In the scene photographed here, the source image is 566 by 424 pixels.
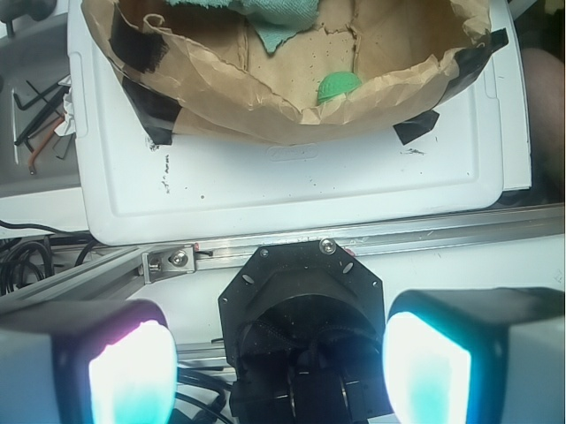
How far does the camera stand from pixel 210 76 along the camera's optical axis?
0.157 metres

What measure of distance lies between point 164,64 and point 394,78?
130 mm

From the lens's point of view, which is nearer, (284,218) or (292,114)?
(292,114)

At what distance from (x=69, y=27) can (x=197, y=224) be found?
0.258 m

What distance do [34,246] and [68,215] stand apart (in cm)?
5.7

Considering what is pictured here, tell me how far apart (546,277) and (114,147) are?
18.77 inches

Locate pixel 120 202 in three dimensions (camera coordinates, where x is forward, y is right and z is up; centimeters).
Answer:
(30.3, -15.6, 1.4)

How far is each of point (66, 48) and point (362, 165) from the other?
1.131ft

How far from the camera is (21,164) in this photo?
0.327 metres

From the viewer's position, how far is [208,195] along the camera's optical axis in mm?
299

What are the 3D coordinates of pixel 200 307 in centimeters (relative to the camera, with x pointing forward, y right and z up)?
(30.4, -7.2, -9.6)

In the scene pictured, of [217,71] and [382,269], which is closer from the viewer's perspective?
[217,71]

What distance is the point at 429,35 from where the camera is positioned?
25.6cm

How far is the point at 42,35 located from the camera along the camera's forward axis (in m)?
0.304

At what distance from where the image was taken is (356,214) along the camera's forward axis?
28.9cm

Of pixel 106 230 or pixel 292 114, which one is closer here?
pixel 292 114

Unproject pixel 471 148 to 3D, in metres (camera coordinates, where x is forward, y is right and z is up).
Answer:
(0.282, 0.204, 0.068)

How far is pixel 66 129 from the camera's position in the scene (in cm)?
31.7

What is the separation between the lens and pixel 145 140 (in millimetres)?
301

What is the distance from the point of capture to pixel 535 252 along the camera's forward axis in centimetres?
27.9

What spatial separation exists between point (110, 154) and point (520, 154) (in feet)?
1.404
